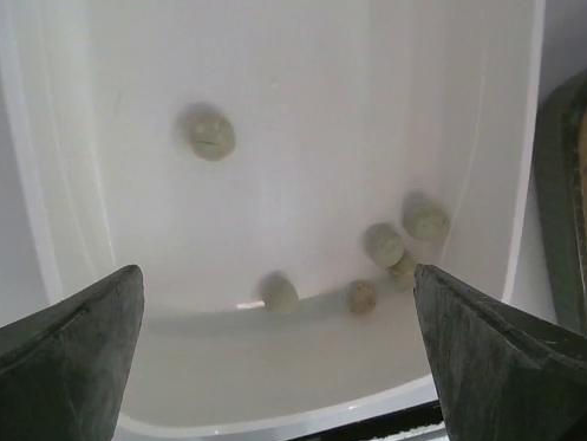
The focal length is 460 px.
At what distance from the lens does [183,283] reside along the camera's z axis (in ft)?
1.22

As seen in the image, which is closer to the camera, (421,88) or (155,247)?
(155,247)

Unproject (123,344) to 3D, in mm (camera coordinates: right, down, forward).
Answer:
(-48, 35, 129)

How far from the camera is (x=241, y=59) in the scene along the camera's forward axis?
1.130ft

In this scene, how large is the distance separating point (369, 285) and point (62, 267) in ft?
0.85

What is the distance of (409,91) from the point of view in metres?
0.39

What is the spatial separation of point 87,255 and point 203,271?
90 millimetres

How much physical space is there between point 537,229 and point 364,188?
0.668ft

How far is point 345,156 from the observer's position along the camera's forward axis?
38.8 cm

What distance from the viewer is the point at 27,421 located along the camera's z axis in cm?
8.1

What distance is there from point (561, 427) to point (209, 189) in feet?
1.03

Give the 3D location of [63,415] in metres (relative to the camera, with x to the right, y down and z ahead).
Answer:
(-0.048, 0.040, 0.094)

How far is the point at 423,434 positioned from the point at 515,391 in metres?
0.46

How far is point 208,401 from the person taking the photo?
1.070 feet

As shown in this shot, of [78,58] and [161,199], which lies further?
[161,199]

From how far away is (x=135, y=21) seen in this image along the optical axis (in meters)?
0.32

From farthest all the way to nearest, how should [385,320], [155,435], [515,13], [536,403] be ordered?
1. [385,320]
2. [515,13]
3. [155,435]
4. [536,403]

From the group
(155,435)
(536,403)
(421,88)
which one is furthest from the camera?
(421,88)

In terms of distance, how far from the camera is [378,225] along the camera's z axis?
41.2 centimetres

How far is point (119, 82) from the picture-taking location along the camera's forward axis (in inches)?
12.73

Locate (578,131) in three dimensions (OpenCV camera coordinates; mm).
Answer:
(233, -73, 377)

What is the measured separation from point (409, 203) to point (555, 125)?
137 mm

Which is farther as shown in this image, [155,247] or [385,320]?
[385,320]
